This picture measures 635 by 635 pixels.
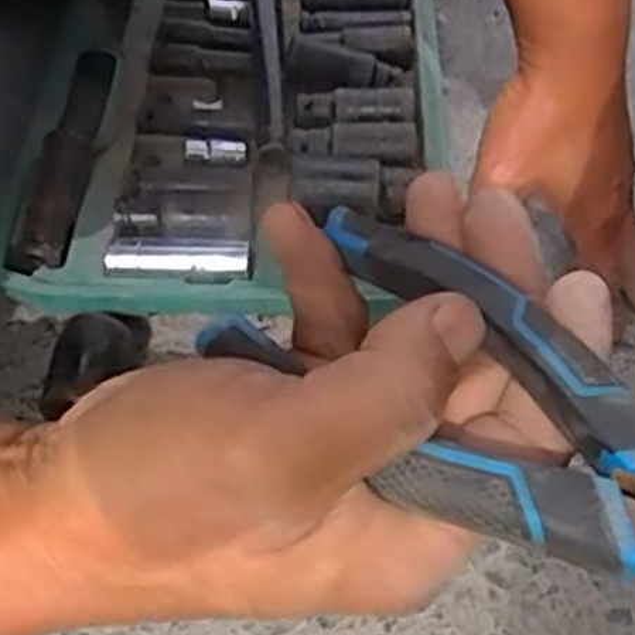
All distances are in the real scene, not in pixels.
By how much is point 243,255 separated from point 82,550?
0.330m

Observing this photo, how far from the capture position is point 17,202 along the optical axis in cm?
54.2

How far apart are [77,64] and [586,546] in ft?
1.745

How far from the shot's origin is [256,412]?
0.182 metres

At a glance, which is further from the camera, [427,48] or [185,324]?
[427,48]

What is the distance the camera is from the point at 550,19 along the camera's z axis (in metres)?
0.401

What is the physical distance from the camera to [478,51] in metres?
0.684

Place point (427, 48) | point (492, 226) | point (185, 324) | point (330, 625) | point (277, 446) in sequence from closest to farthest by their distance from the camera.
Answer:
point (277, 446), point (492, 226), point (330, 625), point (185, 324), point (427, 48)

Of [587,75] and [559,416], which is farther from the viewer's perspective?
[587,75]

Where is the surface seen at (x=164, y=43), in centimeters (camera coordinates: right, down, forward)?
(-10.3, -18.4, 63.1)

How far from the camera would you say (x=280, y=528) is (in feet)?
0.606

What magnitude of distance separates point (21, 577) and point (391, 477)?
0.083 m

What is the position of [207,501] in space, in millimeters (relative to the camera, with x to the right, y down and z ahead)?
(-22, 36, 182)

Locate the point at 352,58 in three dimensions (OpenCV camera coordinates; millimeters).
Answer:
(24, -171, 616)

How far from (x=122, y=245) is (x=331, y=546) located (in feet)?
1.164

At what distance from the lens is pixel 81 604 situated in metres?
0.202

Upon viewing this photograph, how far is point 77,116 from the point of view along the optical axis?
58.8cm

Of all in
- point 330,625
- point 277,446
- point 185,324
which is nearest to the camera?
point 277,446

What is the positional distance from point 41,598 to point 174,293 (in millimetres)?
314

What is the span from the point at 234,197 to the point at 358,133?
0.092 metres

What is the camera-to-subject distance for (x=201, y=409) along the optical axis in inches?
7.29

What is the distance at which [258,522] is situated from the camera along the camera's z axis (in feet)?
0.600

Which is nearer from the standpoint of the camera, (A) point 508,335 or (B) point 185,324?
(A) point 508,335
